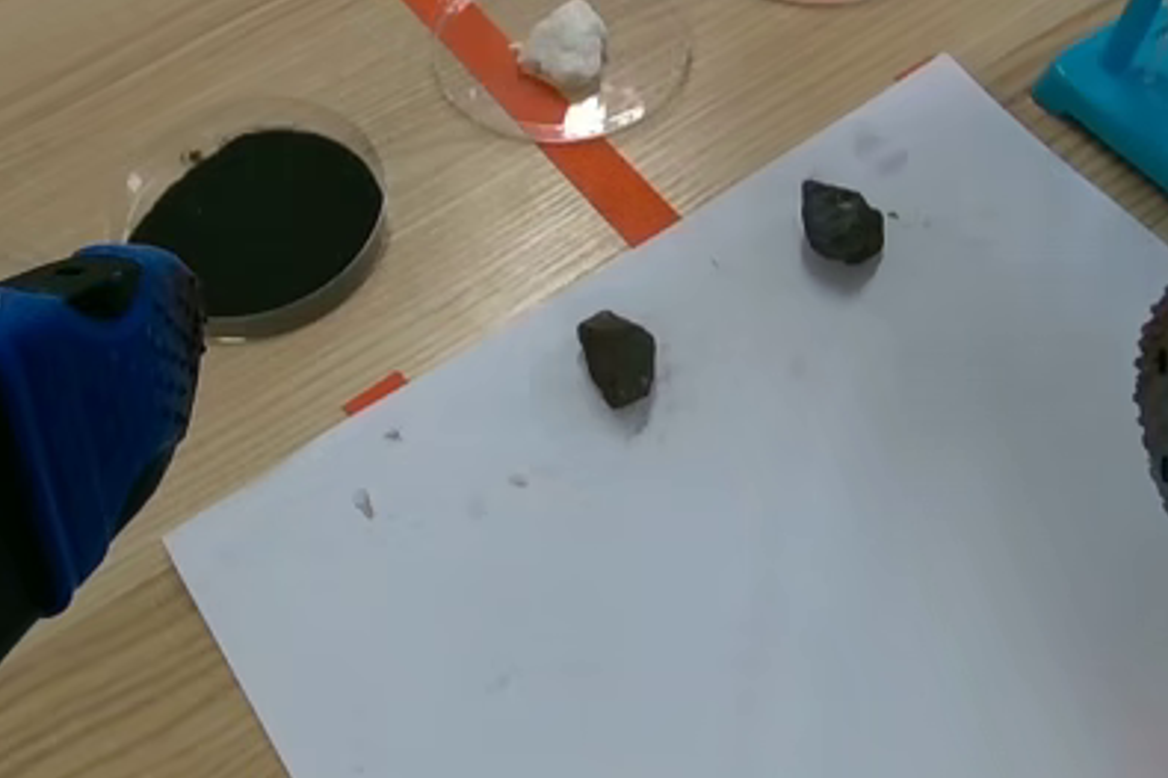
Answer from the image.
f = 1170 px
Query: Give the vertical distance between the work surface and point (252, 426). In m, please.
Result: 0.000
